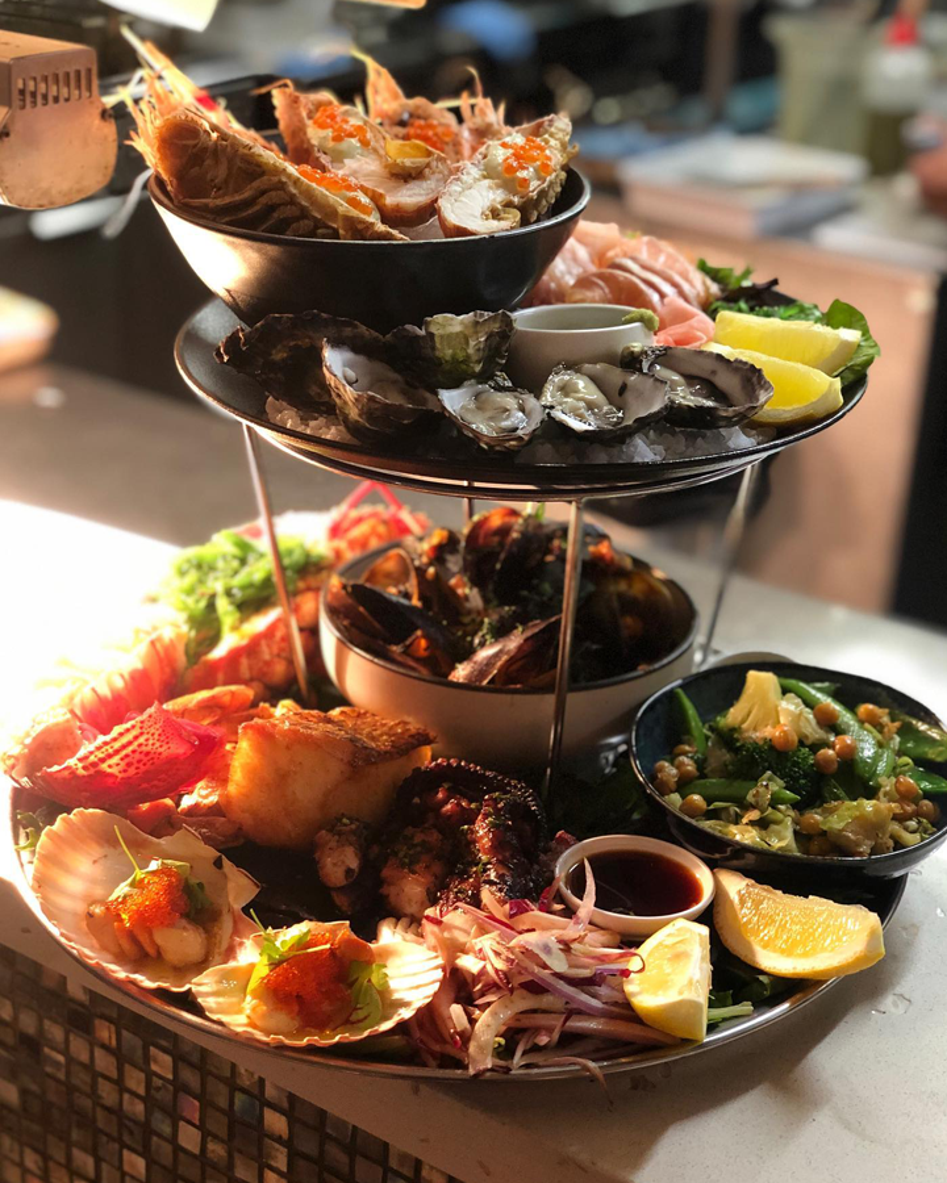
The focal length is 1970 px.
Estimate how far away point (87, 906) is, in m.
0.919
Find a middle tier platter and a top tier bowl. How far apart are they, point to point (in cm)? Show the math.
Middle tier platter: pixel (480, 463), depth ≈ 85.9 cm
Top tier bowl: pixel (370, 267), depth ≈ 89.9 cm
Gap across the image ≈ 10.5 cm
Depth gap = 89.9 - 85.9 = 4.0 cm
Total distance = √(gap across the image² + depth gap²) = √(10.5² + 4.0²) = 11.2 cm
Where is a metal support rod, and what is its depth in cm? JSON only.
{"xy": [564, 640], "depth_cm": 95.5}
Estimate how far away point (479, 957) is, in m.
0.881
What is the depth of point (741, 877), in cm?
93.1
